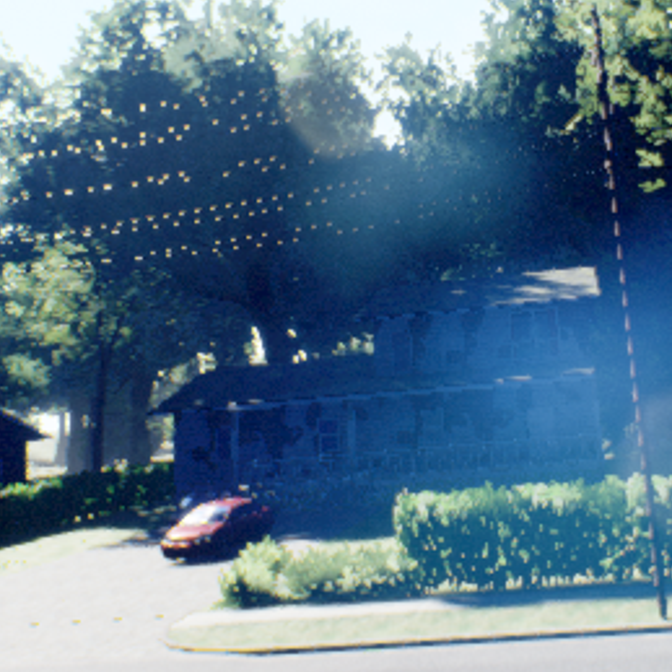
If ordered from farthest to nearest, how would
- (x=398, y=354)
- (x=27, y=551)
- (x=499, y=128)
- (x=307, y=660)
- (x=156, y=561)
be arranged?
(x=499, y=128)
(x=398, y=354)
(x=27, y=551)
(x=156, y=561)
(x=307, y=660)

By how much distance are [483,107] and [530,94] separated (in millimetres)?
3815

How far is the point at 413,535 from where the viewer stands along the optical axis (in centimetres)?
1961

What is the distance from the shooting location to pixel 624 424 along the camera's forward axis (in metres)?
51.9

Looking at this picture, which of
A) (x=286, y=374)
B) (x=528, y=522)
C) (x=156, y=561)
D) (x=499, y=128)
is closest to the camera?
(x=528, y=522)

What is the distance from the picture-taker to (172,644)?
18070mm

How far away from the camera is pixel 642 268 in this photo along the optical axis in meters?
53.3

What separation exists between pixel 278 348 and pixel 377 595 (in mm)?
46301

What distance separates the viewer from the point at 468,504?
19.5 m

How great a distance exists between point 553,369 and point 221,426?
16491 mm

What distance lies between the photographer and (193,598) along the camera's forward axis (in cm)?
2316

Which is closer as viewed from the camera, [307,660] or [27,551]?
[307,660]

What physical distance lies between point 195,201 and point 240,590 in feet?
117

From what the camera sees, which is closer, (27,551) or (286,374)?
(27,551)

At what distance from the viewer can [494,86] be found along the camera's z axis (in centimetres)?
6080

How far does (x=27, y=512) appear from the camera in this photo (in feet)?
144

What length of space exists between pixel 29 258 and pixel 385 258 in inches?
967

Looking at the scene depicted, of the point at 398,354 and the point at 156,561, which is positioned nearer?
the point at 156,561

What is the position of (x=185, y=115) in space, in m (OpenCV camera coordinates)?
(-9.12, -14.16, 54.07)

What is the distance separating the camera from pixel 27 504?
43789 mm

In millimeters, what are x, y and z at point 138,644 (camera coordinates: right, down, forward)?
(-3756, 6136, 18630)

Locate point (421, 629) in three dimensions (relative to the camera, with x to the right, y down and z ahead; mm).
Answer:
(1783, 5583, 16624)

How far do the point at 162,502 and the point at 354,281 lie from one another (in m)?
18.2
